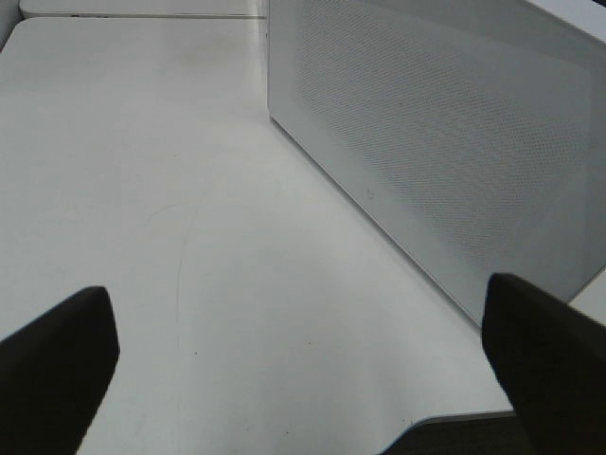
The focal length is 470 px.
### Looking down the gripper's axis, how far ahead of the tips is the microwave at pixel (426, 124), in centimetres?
22.7 centimetres

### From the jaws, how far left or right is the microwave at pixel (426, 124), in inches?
Right: 3.6 inches

